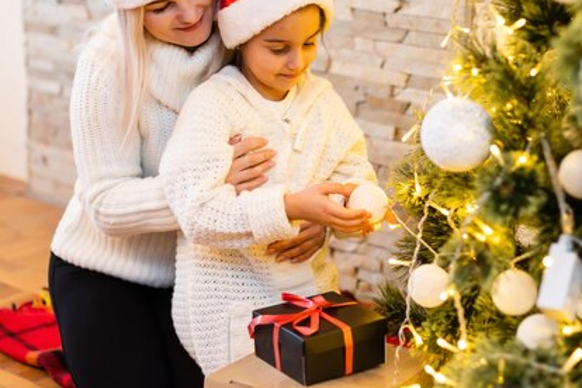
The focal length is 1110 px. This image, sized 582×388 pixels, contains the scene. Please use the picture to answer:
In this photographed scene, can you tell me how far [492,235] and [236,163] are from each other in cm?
56

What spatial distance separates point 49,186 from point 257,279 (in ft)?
5.40

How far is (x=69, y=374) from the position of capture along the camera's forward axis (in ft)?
7.27

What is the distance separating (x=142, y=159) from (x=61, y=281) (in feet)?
0.96

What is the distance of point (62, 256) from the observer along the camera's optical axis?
82.0 inches

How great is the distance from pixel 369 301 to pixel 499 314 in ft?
3.95

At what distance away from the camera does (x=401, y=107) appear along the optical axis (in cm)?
252

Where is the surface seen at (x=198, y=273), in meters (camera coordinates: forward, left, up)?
(1.83, 0.15, -0.13)

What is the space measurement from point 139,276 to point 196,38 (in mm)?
467

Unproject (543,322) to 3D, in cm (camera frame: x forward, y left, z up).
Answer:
(130, -30, -15)

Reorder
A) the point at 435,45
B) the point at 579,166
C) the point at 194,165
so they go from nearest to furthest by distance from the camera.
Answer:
the point at 579,166, the point at 194,165, the point at 435,45

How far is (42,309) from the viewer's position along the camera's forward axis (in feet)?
8.43

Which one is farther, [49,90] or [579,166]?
[49,90]

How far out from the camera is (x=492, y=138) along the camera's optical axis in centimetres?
133

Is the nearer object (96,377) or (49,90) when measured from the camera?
(96,377)

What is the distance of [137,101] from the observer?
191 cm

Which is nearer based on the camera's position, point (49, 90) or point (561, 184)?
point (561, 184)

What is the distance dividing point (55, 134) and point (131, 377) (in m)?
1.45

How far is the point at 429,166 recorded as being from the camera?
1512 millimetres

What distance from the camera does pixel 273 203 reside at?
1695 mm

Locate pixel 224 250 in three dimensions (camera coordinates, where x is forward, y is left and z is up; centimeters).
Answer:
(183, 11, -9)

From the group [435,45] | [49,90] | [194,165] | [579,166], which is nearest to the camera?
[579,166]

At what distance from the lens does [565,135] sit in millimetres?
1273
